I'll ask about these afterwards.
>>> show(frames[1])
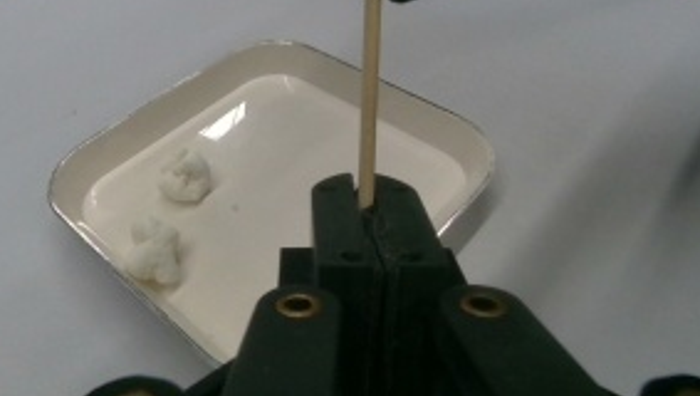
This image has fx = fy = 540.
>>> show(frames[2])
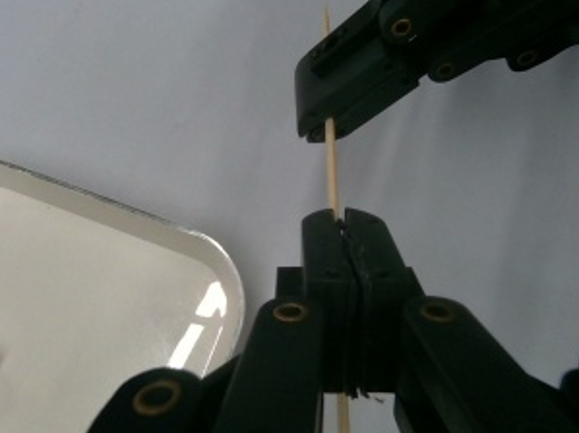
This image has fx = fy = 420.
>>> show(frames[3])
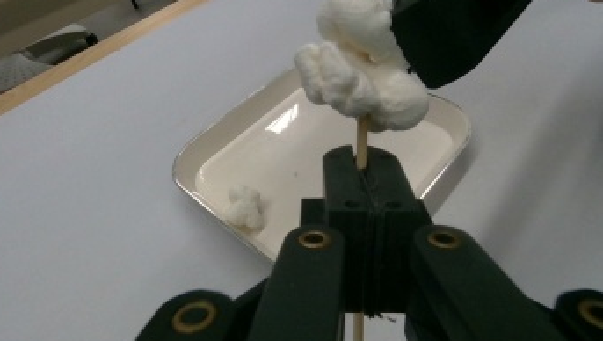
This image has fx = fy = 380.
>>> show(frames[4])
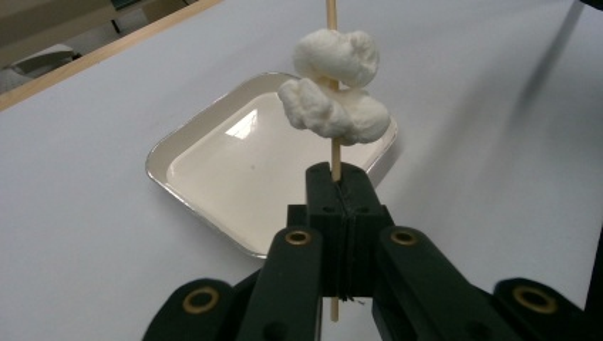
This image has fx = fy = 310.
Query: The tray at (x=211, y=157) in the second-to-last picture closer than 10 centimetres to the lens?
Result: Nope
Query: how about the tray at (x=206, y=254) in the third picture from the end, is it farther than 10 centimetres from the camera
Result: Yep
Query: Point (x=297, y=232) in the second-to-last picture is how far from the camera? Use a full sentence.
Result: The distance between the camera and point (x=297, y=232) in the second-to-last picture comes out to 7.5 centimetres.
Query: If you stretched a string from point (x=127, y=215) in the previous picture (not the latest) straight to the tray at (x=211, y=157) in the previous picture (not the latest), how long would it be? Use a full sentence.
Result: The 3D distance between point (x=127, y=215) in the previous picture (not the latest) and the tray at (x=211, y=157) in the previous picture (not the latest) comes to 6.6 centimetres.
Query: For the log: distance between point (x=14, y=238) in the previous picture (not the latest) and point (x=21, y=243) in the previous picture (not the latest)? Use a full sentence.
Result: A straight line from point (x=14, y=238) in the previous picture (not the latest) to point (x=21, y=243) in the previous picture (not the latest) would be 0.9 centimetres long.
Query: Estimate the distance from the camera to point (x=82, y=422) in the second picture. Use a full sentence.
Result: Point (x=82, y=422) in the second picture appears at a camera distance of 15.8 centimetres.
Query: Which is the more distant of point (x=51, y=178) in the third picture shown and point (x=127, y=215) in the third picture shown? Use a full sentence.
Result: Measured from the camera, the farther of point (x=51, y=178) in the third picture shown and point (x=127, y=215) in the third picture shown is point (x=51, y=178) in the third picture shown.
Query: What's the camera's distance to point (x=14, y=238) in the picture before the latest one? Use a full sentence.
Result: Point (x=14, y=238) in the picture before the latest one lies at roughly 26.1 centimetres from the camera.
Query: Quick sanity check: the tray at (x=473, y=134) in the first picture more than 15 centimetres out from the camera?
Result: Yep
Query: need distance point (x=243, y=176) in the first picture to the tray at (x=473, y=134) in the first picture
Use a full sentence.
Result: The distance of point (x=243, y=176) in the first picture from the tray at (x=473, y=134) in the first picture is about 10.4 centimetres.
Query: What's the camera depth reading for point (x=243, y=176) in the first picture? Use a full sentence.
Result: Point (x=243, y=176) in the first picture sits 24.2 centimetres from the camera.
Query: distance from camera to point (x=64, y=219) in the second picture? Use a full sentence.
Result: The range from the camera to point (x=64, y=219) in the second picture is 18.0 centimetres.
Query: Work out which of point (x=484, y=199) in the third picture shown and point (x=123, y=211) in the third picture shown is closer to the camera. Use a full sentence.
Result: From the camera's viewpoint, the closer of point (x=484, y=199) in the third picture shown and point (x=123, y=211) in the third picture shown is point (x=484, y=199) in the third picture shown.
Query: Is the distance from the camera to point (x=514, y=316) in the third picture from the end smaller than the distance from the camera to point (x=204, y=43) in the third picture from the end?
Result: Yep
